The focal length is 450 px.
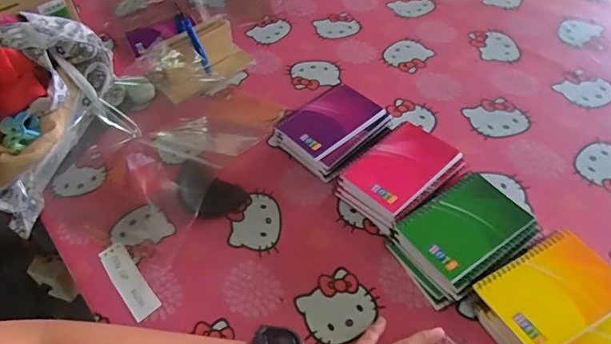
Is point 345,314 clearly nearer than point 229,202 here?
Yes

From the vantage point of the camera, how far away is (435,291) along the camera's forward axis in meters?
0.520

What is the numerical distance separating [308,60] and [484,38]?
0.980ft

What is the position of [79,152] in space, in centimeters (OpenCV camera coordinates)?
(-33.5, -2.8, 62.9)

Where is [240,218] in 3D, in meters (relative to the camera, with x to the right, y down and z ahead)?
(-0.087, 0.059, 0.581)

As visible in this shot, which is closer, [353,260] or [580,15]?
[353,260]

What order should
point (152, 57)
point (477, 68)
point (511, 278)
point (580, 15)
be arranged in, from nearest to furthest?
point (511, 278) → point (152, 57) → point (477, 68) → point (580, 15)

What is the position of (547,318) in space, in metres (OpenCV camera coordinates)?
(0.223, 0.137, 0.470)

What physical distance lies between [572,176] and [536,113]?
0.114 meters

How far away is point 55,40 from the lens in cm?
60.1

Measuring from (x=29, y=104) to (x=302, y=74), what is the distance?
1.382 ft

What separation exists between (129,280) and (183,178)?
153 millimetres

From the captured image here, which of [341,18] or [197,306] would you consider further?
[341,18]

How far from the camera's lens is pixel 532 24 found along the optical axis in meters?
0.829

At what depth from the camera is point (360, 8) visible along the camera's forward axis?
85.8 cm

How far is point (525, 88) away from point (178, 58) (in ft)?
1.753

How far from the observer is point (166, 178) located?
0.611 metres

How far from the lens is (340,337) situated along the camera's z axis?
0.496m

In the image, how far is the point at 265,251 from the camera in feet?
1.819

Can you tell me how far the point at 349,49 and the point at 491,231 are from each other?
0.399 m

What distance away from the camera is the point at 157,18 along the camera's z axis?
85.0cm

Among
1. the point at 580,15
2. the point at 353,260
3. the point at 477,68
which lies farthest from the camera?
the point at 580,15

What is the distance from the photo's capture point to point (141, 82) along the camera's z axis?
2.226 feet
